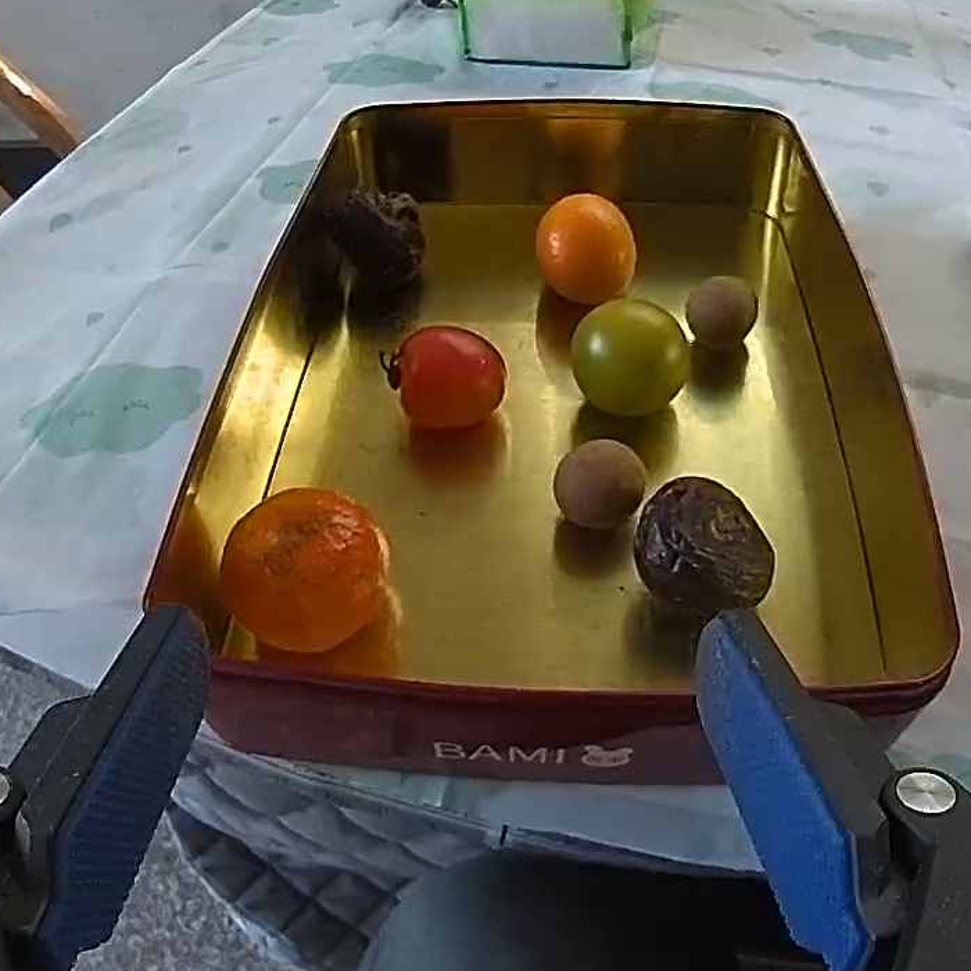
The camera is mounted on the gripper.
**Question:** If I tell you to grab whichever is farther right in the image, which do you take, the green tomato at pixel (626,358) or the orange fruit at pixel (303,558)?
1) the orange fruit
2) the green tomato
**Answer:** 2

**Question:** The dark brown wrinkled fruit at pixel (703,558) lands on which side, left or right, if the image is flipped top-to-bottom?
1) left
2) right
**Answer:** 2

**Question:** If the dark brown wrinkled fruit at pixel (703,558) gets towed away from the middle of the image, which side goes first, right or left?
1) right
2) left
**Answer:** 1

